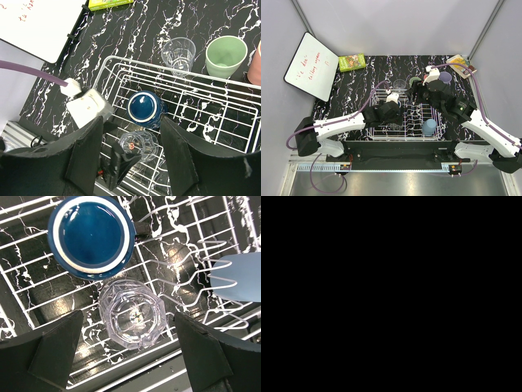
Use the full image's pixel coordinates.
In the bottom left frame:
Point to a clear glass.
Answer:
(133, 319)

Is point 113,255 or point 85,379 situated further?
point 85,379

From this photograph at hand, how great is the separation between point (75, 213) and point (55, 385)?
13.9 cm

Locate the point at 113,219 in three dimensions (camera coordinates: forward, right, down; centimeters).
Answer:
(15.0, -1.7, -7.2)

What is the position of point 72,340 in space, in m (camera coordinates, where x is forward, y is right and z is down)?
(0.124, -0.046, 0.035)

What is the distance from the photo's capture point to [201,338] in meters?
0.098

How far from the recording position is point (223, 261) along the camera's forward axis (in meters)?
0.220

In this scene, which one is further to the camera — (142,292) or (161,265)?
(161,265)

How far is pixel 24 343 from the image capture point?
72mm

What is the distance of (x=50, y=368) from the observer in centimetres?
9.0

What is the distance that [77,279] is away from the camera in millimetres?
255

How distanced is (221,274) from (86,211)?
211mm

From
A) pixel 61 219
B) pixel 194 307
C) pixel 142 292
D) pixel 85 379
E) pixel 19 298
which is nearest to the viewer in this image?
pixel 61 219

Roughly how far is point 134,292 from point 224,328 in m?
0.238

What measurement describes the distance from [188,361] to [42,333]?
102mm

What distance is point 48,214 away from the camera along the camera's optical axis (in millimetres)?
238

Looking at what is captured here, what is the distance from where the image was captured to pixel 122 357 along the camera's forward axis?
280 mm

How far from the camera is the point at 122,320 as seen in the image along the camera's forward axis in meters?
0.164
